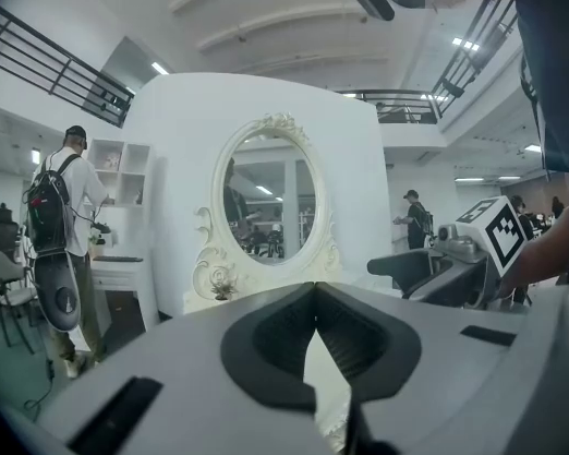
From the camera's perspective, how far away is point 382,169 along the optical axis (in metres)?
1.00

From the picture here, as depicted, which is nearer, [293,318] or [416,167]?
[293,318]

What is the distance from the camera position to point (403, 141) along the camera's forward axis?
2.29 meters

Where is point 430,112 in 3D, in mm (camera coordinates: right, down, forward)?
(2934, -2298, 2068)

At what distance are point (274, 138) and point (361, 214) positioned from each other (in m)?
0.69

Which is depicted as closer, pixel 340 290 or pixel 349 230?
pixel 340 290

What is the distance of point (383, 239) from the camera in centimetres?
100.6

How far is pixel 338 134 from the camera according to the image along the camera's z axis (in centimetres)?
100.1

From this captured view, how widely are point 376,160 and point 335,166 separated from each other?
33.6cm

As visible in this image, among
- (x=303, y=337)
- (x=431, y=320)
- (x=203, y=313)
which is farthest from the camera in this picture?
(x=303, y=337)

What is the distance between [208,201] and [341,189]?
761 mm

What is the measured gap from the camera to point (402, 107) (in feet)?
7.59

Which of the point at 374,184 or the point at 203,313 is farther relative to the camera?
the point at 374,184

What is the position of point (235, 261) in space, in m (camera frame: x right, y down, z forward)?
(-0.175, 0.123, 0.595)

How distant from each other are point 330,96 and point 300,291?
148.2 centimetres

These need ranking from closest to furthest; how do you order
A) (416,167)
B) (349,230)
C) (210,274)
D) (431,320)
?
1. (431,320)
2. (210,274)
3. (349,230)
4. (416,167)

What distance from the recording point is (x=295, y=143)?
0.75 metres

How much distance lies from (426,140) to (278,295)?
368.7cm

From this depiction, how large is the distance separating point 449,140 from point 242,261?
3.80 meters

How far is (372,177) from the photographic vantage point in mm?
989

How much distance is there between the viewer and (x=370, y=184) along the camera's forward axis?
3.235 feet

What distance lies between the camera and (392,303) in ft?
0.22

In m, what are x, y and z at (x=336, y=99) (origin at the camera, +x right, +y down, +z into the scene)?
(0.388, -1.013, 1.029)
